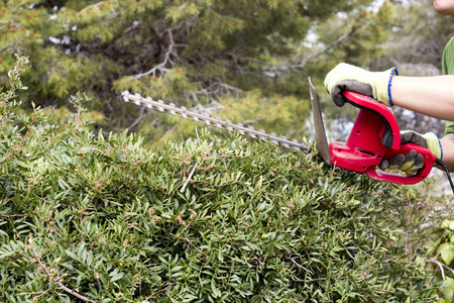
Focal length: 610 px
Q: From this vantage point, how far off is the red plastic housing at 375,142, in m? Digits only.
A: 1.63
Q: How far is the yellow work glove at 359,83 located from the serrated cutting blade at 212,121, in m? Digits only.
A: 0.39
Q: Find the distance between the serrated cutting blade at 212,121 and the camera. (Unit: m) Digits only.
A: 1.62
Q: Is the blue glove cuff at 390,84 more distant from the camera than 0.6 m? Return a boolean.
A: True
Q: If I'm looking through this camera, how far away is the yellow work glove at 359,83, in m? Digits only.
A: 1.53
Q: Based on this photo, what's the distance between the blue glove cuff at 390,84 and the red plastic housing at 375,142, in m? Digits only.
A: 0.18
Q: Where along the depth axis is point 4,174, counting from the camera, in m? Digits only.
A: 1.38
Q: How far does the camera sit from point 147,255, in m? Digits only.
A: 1.38
